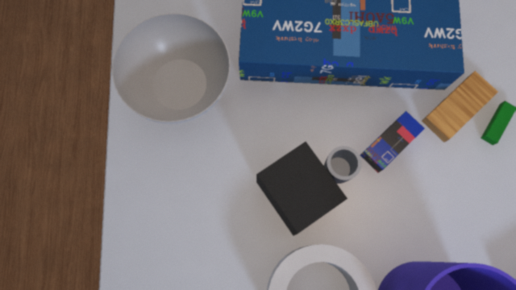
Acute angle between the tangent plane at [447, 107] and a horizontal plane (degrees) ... 0°
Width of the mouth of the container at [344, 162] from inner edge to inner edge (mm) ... 30 millimetres
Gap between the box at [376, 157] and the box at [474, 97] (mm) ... 13 millimetres
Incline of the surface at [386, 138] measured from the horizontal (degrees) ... 0°
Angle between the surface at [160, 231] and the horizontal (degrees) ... 0°
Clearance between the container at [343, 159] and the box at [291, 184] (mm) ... 6 millimetres
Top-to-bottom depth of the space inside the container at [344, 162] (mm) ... 35 millimetres
